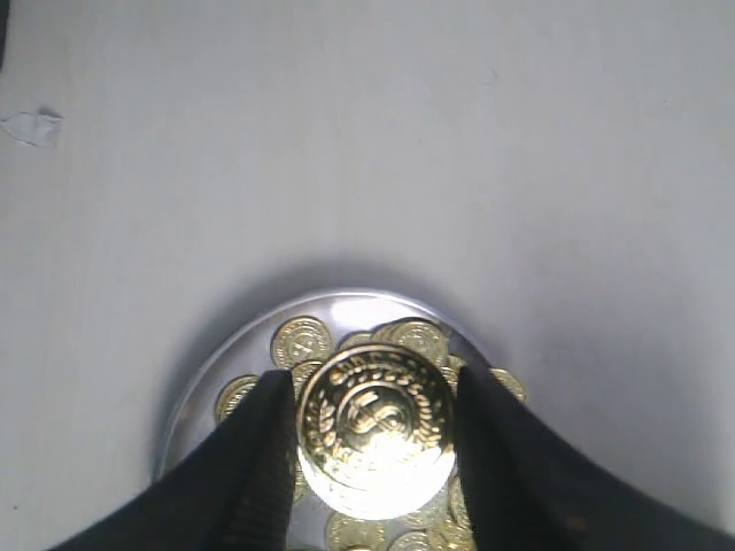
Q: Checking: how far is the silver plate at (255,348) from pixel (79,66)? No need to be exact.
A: ~0.19 metres
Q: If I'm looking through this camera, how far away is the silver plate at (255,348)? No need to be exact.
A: ~0.31 metres
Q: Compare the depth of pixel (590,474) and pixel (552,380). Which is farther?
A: Pixel (552,380)
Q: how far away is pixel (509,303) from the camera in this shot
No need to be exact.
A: ~0.36 metres
